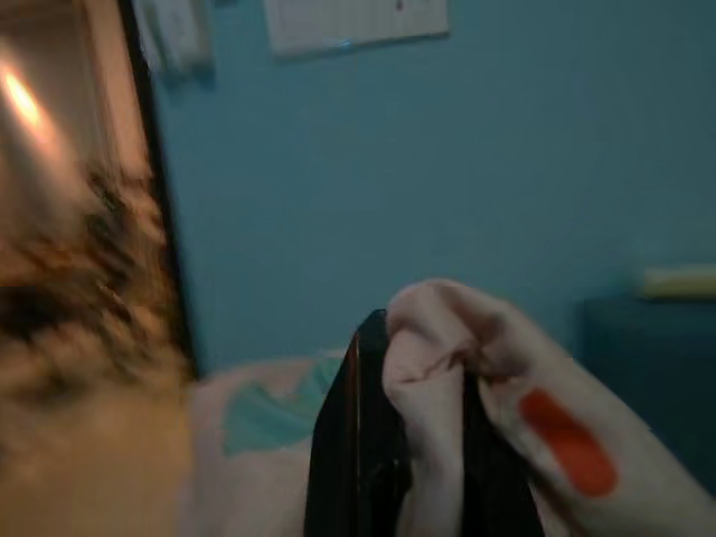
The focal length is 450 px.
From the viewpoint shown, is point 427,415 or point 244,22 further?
point 244,22

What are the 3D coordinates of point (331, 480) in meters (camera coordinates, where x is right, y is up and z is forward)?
(-0.004, -0.031, 0.064)

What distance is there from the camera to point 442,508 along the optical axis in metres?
0.06

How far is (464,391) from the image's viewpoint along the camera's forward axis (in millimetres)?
71

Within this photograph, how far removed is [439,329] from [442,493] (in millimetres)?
23

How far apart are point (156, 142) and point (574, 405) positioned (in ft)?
1.72

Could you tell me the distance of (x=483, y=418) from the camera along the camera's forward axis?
0.07 meters

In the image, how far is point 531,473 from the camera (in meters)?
0.07

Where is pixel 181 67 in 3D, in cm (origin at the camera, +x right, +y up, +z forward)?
(-18.9, 20.6, 48.0)

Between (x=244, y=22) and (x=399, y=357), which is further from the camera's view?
(x=244, y=22)

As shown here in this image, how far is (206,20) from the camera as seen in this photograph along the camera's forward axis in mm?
471

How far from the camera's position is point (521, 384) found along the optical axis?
0.07m

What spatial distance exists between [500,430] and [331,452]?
1.01 inches

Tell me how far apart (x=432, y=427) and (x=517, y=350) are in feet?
0.06

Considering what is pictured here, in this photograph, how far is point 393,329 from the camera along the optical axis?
0.08m

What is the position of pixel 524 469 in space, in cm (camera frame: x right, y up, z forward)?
(2.4, -3.0, 6.5)

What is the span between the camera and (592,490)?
6.1 cm

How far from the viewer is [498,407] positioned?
2.70 inches

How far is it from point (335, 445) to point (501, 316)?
0.03 meters

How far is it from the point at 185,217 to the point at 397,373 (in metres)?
0.48
